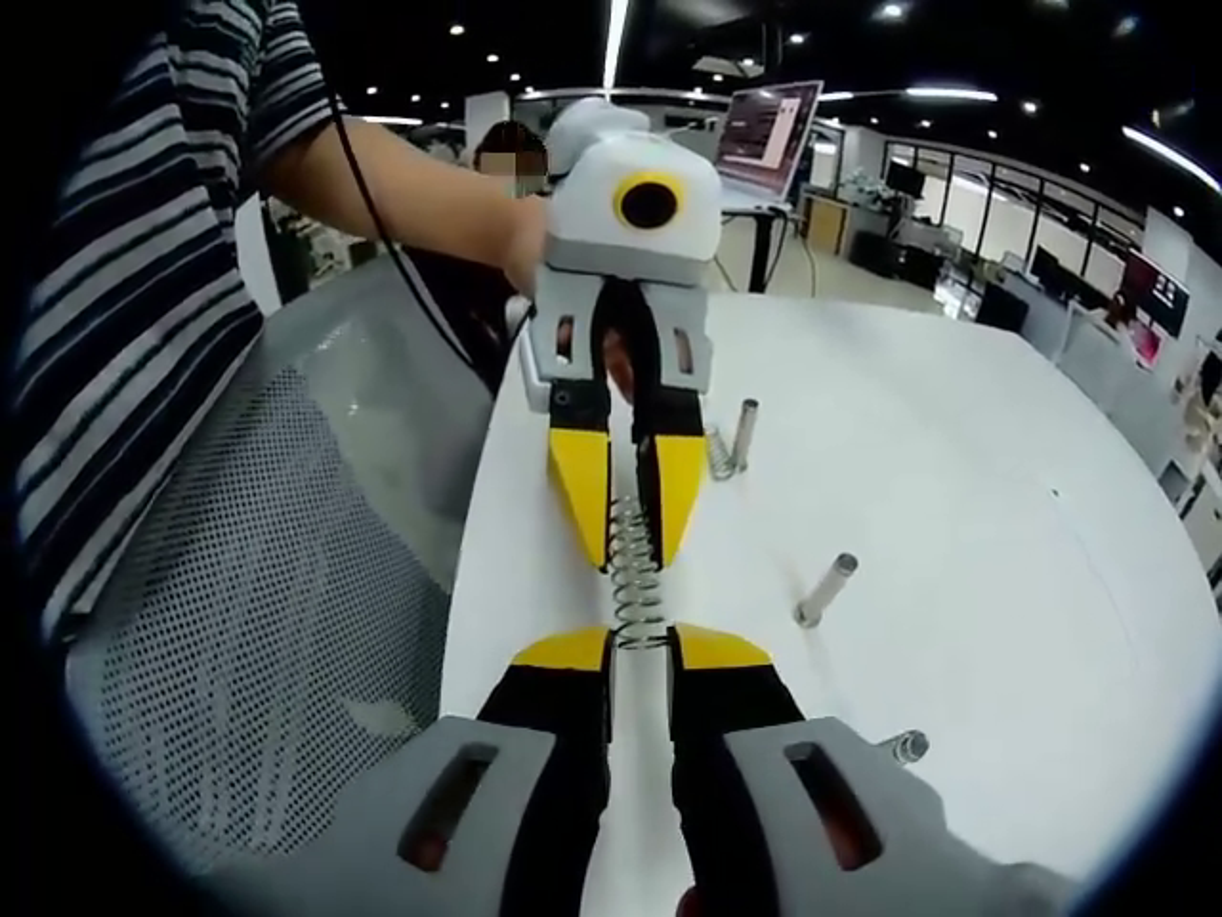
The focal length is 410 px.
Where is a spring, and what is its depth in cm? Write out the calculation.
Location: (634, 572)
Edges: (612, 575), (658, 571)
Size in pixels = √((658 − 612)² + (575 − 571)²) = 46 px
Actual size ≈ 1.6 cm
Depth = focal length × actual size ÷ size in pixels = 410 × 1.6 ÷ 46 = 14.3 cm
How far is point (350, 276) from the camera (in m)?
0.226
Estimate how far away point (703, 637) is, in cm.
10.0
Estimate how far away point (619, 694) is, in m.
0.175
